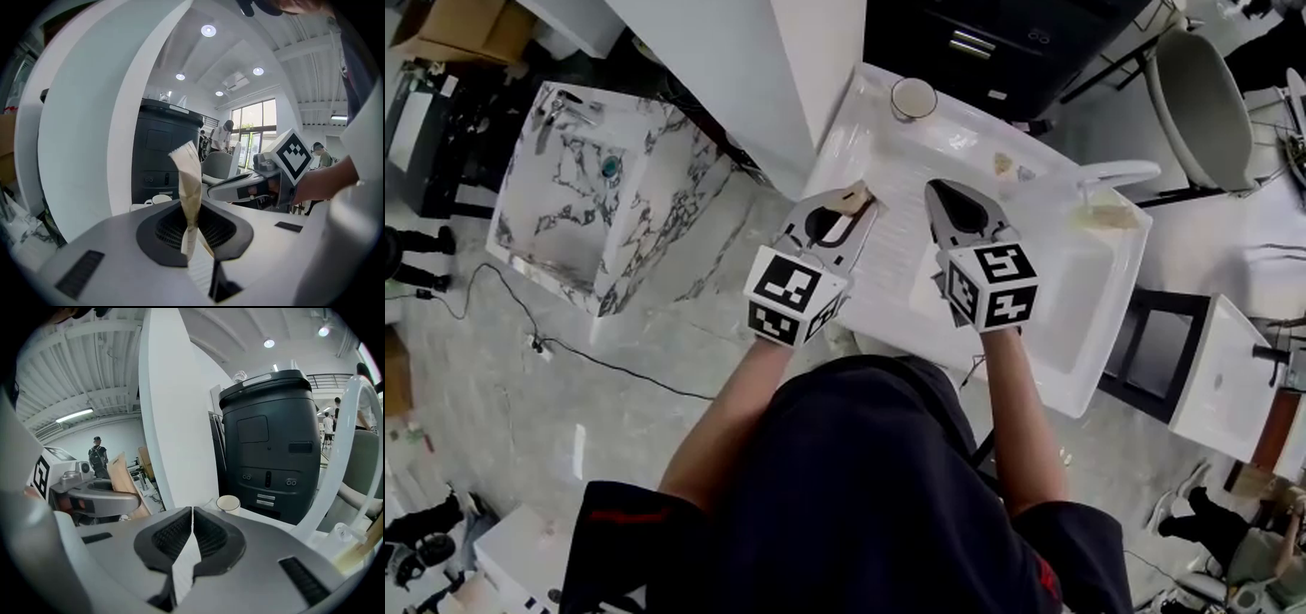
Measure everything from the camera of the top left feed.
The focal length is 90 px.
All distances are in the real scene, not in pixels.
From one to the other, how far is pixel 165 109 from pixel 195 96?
6.336m

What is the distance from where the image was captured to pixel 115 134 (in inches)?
5.64

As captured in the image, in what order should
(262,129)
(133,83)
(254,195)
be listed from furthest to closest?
(262,129), (133,83), (254,195)

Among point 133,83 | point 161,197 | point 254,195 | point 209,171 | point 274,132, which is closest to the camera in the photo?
point 254,195

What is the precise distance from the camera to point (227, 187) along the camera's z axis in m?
0.146

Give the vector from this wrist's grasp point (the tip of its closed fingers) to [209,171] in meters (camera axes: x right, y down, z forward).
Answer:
(0.180, 0.136, 0.829)

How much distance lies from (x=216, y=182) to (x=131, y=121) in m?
1.006

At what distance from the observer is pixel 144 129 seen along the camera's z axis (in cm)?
48.8

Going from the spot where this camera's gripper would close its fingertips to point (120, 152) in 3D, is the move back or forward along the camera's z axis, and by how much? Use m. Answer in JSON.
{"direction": "forward", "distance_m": 0.078}

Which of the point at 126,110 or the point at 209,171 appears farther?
the point at 209,171

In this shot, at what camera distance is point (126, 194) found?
0.831 feet

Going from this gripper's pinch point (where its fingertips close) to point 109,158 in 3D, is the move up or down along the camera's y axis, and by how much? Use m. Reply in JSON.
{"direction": "up", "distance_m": 0.045}

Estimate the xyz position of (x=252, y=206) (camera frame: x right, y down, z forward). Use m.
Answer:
(0.131, 0.114, 0.158)

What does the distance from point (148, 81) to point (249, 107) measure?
21.837 feet

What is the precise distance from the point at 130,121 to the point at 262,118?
243.38 inches

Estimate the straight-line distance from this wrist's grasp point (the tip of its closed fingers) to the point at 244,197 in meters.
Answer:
0.085

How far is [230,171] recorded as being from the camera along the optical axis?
0.262 metres

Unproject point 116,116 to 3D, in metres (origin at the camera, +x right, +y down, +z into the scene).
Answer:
(-0.138, -0.070, 0.131)

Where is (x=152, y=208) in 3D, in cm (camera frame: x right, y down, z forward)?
(-3.6, 5.0, 7.2)

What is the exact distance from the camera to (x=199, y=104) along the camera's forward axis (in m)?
5.880

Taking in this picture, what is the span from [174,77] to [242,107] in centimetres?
490.8

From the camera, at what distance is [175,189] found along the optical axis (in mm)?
620

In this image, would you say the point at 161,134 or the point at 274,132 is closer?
the point at 161,134

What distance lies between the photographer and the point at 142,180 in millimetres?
510

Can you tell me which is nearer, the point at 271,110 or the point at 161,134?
the point at 161,134

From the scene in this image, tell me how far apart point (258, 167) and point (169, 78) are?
22.002 feet

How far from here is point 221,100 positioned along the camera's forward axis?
6.005 metres
